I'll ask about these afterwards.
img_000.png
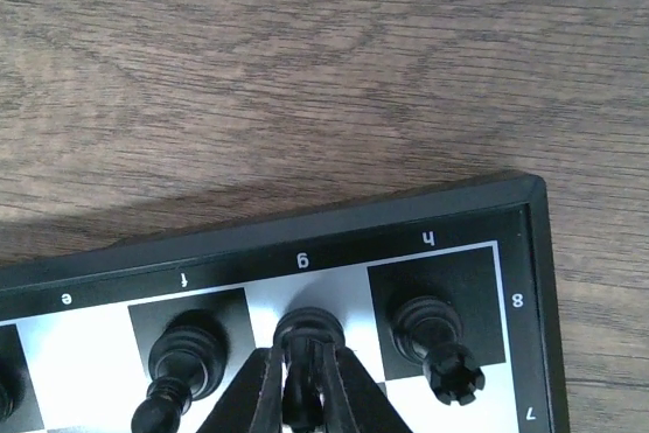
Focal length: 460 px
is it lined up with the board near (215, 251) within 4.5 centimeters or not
Yep.
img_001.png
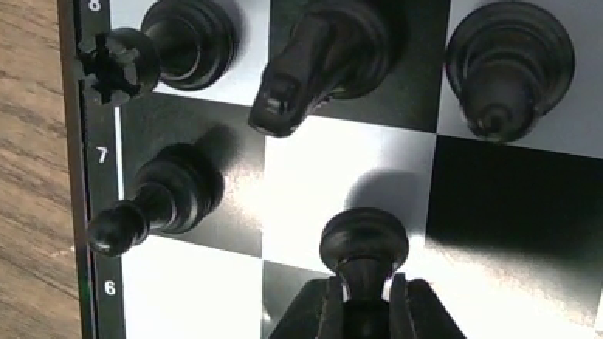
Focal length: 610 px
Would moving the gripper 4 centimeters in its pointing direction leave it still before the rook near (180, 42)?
Nope.
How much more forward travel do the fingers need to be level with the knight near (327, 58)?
0.7 centimeters along the approach axis.
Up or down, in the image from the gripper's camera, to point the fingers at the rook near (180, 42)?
Camera frame says up.
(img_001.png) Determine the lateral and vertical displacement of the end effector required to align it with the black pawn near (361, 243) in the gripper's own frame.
Shift 0.1 centimeters to the left and 0.4 centimeters up.
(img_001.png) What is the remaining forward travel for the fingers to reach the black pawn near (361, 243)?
1.2 centimeters from the fingertips.
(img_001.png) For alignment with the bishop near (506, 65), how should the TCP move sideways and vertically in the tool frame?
1.6 centimeters to the right and 4.5 centimeters up, roughly.
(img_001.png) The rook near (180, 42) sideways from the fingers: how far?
Estimate: 3.1 centimeters to the left.
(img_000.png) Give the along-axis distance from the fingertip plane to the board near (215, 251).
2.9 centimeters.
